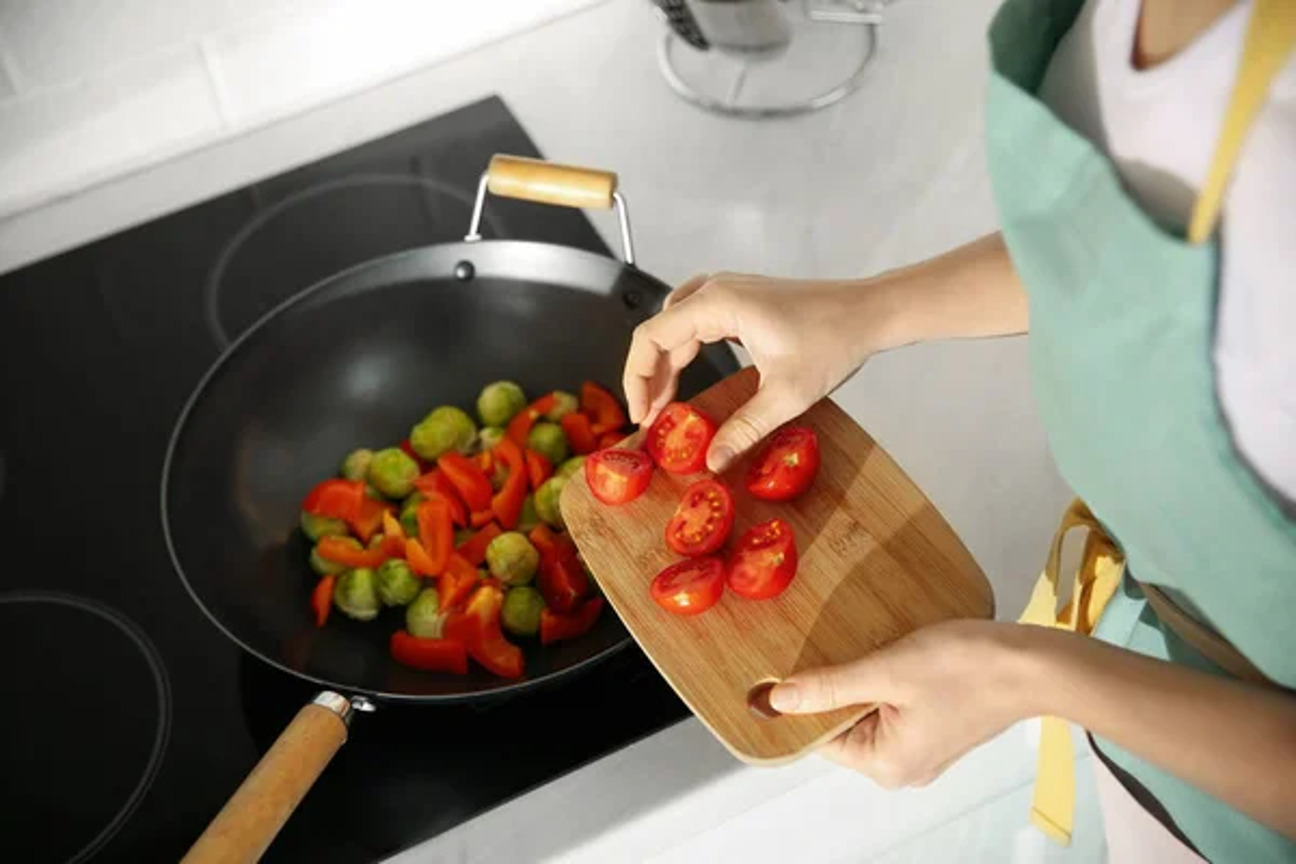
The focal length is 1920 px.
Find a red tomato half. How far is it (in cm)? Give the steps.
Position in the image: (700, 519)
Edges: (681, 554), (722, 484)
Apparent size = √((722 - 681)² + (554 - 484)²) = 81 px
Real size ≈ 4.3 cm
Distance from the camera = focal length × real size / apparent size = 1920 × 4.3 / 81 = 101.9 cm
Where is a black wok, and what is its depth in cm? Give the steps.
Position in the image: (376, 398)
Edges: (195, 858), (564, 171)
Apparent size = √((564 - 195)² + (858 - 171)²) = 780 px
Real size ≈ 48.7 cm
Distance from the camera = focal length × real size / apparent size = 1920 × 48.7 / 780 = 119.9 cm
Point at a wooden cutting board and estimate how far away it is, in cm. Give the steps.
Position in the image: (817, 610)
Edges: (614, 605), (964, 549)
Apparent size = √((964 - 614)² + (605 - 549)²) = 354 px
Real size ≈ 18.4 cm
Distance from the camera = focal length × real size / apparent size = 1920 × 18.4 / 354 = 99.8 cm
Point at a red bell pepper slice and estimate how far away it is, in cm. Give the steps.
Position in the image: (484, 633)
Edges: (469, 597), (508, 677)
Apparent size = √((508 - 469)² + (677 - 597)²) = 89 px
Real size ≈ 5.0 cm
Distance from the camera = focal length × real size / apparent size = 1920 × 5.0 / 89 = 107.9 cm
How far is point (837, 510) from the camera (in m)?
1.031
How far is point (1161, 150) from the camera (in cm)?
80.4
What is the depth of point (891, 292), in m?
1.024
